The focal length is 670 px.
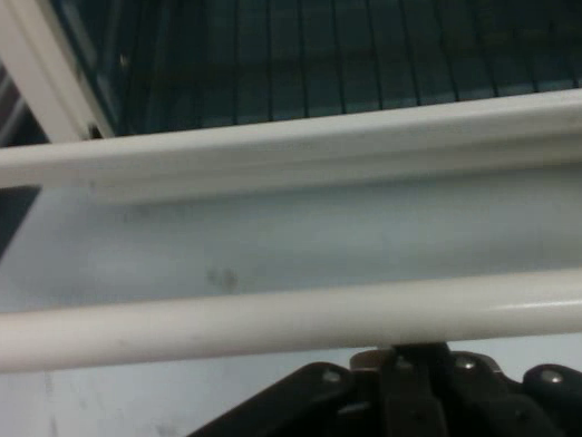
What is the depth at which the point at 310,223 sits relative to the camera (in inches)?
17.85

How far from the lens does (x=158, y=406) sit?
1.276 ft

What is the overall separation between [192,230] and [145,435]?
0.141 m

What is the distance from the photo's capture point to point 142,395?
1.294 ft

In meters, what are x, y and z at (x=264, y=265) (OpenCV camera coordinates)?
(-0.017, 0.031, 0.438)

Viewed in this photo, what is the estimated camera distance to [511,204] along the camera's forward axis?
1.453 feet

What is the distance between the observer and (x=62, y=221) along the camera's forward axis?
0.481 meters

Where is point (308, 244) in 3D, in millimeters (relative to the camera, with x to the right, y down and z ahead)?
(11, 17, 444)

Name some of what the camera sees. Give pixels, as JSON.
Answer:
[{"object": "handle bar", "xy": [272, 323]}, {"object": "wire rack", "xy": [384, 45]}]

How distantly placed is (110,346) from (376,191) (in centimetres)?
32.7

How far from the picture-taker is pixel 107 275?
1.470ft

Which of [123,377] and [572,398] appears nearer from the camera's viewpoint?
[572,398]

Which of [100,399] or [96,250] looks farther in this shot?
[96,250]

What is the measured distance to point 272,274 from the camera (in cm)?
43.3

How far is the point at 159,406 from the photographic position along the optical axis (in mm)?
389

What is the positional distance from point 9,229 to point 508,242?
342 mm

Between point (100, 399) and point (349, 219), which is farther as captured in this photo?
point (349, 219)

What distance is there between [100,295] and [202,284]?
0.067m
